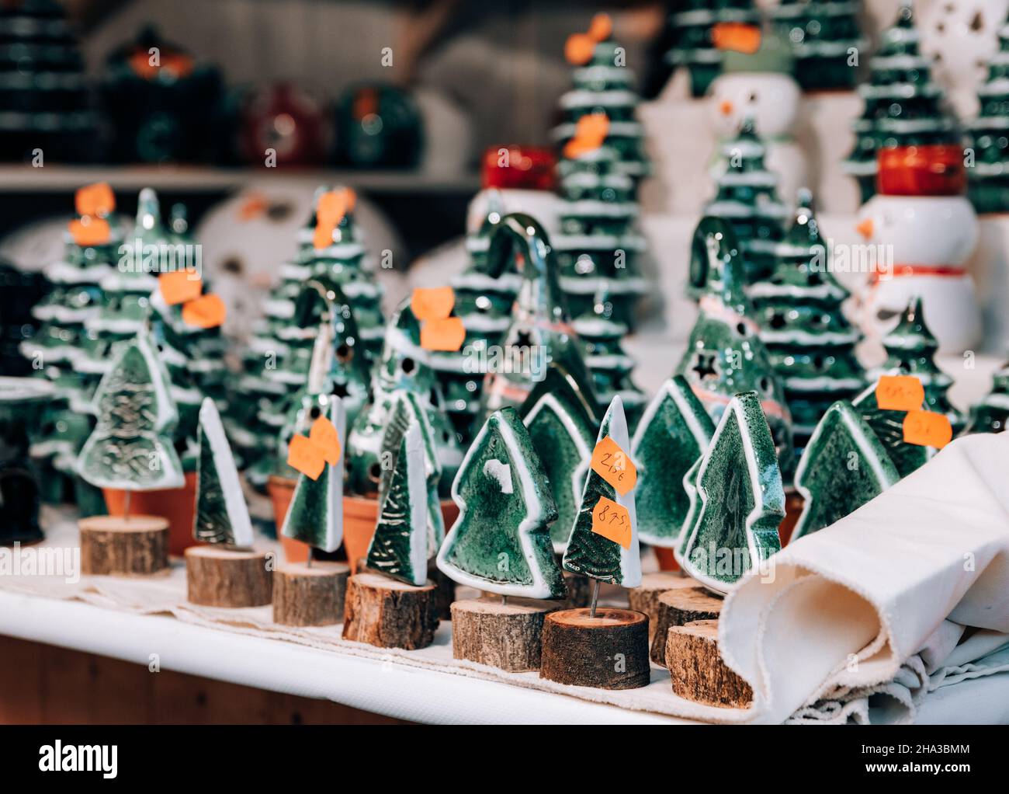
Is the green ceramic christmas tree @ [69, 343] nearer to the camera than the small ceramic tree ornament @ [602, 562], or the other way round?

The small ceramic tree ornament.

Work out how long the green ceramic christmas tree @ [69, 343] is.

207 mm.

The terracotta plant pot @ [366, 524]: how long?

63 mm.

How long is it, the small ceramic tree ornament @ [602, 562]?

140 mm.

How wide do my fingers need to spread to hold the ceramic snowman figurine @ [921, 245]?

76 mm.

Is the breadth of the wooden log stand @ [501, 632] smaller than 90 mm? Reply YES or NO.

YES.

